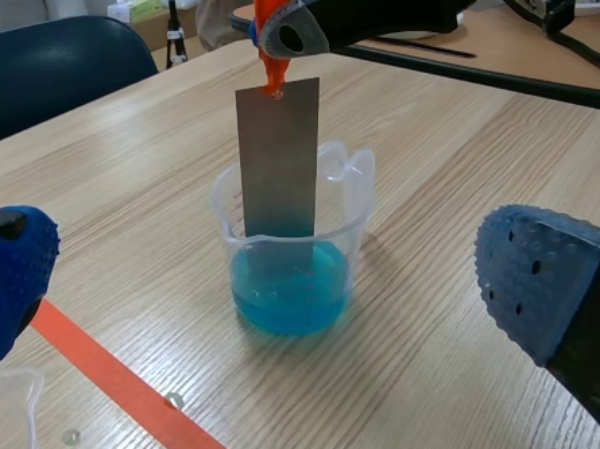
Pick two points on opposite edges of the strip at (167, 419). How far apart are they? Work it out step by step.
Physical size ≈ 1.7 cm
Edge pixels: (154, 436), (176, 410)
Apparent size = sqrt((176 - 154)^2 + (436 - 410)^2) = 34 px
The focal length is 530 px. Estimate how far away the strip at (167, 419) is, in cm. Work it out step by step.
Depth = focal length * physical size / apparent size = 530 * 1.7 / 34 = 26.5 cm
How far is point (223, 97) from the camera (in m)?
0.64
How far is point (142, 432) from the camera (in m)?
0.28
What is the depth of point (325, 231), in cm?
36.1
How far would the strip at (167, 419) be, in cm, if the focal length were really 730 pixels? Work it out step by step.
Depth = focal length * physical size / apparent size = 730 * 1.7 / 34 = 36.5 cm
